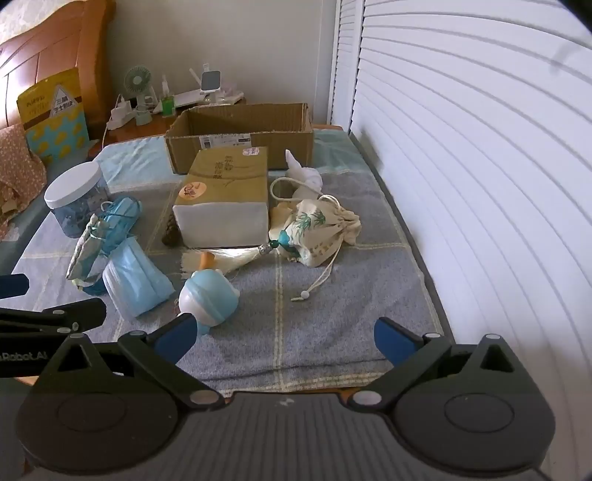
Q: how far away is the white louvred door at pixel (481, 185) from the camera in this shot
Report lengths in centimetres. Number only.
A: 18.8
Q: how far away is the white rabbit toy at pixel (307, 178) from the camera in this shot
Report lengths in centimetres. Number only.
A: 32.8
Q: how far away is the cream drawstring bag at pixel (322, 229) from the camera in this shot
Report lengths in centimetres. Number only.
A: 25.9
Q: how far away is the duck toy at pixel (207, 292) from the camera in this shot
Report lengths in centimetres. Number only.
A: 20.8
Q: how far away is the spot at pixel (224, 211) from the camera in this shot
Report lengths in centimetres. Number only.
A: 26.3
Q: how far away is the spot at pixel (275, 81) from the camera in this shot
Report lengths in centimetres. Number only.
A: 92.3
